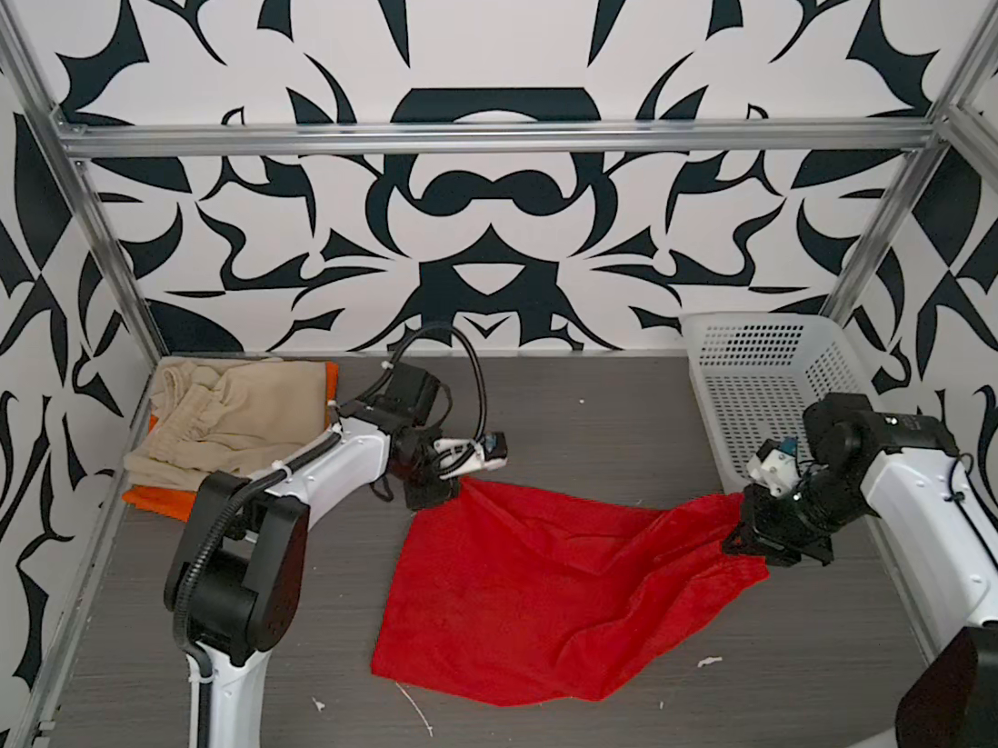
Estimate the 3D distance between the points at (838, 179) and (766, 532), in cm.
62.2
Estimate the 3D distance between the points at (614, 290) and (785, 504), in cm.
57.3
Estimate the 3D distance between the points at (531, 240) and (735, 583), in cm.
62.0
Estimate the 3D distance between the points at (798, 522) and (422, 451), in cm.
42.9
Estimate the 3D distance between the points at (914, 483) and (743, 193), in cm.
64.6
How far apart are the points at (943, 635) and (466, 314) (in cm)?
88.6
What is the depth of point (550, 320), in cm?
124.1
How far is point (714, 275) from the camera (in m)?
1.18
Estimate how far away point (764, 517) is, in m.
0.74
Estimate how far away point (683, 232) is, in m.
1.11
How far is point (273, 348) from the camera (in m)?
1.29
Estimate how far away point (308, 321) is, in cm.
122.7
